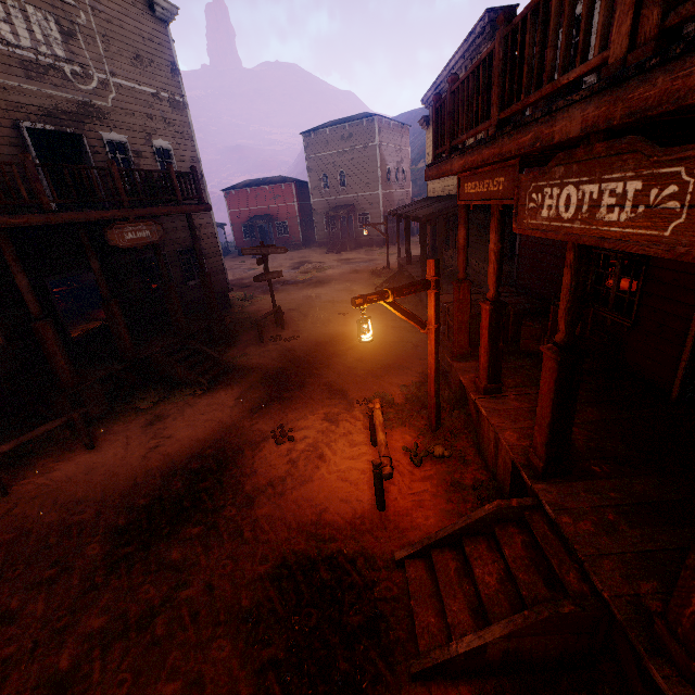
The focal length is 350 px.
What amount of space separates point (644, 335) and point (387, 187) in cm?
3159

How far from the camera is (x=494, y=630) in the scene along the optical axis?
3.19 m

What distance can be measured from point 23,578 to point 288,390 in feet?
18.6

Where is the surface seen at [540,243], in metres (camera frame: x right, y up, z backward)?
(4.97, 2.67, -8.96)

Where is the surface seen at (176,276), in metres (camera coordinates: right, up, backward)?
(-7.11, 2.96, -14.45)

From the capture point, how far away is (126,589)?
15.0 feet

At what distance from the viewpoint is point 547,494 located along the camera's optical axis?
406cm

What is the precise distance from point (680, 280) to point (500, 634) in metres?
5.50

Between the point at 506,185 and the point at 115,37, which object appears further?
the point at 115,37

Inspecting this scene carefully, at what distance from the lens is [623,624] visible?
2.84 m

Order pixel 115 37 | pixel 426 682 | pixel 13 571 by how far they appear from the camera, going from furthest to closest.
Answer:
pixel 115 37 → pixel 13 571 → pixel 426 682

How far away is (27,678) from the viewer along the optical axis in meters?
3.77

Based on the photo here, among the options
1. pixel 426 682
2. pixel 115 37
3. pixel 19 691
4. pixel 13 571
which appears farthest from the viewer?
pixel 115 37

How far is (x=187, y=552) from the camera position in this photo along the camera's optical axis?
5.00 metres

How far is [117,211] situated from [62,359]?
385 centimetres

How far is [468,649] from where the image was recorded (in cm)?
320

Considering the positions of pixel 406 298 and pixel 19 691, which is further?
pixel 406 298

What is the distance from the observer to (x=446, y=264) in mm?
17438

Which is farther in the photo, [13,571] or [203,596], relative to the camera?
[13,571]

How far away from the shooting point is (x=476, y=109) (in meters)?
4.46

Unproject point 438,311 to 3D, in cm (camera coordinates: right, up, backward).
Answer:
(155, 62, -593)

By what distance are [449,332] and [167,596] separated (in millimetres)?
7530

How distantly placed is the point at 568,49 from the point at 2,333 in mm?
12834
